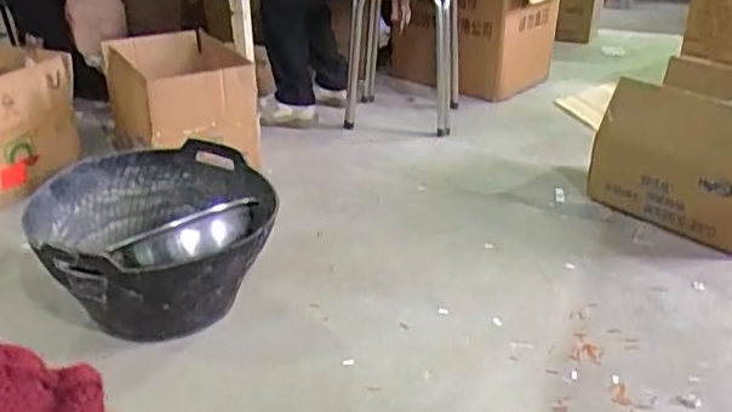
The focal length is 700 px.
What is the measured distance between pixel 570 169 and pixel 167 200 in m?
0.996

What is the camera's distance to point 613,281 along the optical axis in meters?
1.432

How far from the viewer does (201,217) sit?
1.111 metres

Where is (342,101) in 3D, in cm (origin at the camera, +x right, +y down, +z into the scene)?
(-7.9, -34.9, 234.4)

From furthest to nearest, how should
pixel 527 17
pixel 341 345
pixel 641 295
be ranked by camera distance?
pixel 527 17 > pixel 641 295 > pixel 341 345

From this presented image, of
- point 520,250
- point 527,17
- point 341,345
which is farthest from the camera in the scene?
point 527,17

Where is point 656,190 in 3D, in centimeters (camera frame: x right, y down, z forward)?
(66.0, -3.4, 160.1)

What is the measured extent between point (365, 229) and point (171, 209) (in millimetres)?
476

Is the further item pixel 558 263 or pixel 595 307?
pixel 558 263

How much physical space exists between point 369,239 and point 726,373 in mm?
798

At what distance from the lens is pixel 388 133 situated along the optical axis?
2.160 meters

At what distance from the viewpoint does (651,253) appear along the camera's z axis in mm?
1507

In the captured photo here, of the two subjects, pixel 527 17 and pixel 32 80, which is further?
pixel 527 17

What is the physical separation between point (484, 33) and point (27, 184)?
1.371 metres

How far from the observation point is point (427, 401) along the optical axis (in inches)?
44.76

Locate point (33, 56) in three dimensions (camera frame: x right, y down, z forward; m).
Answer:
(-0.850, -0.382, 1.798)

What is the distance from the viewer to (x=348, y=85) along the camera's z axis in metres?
2.307

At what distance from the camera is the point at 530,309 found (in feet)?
4.453

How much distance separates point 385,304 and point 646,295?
515mm

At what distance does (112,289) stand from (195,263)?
0.139 meters

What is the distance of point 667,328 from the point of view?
1.284 metres

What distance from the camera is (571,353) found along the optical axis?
1233 mm

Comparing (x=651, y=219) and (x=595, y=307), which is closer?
(x=595, y=307)
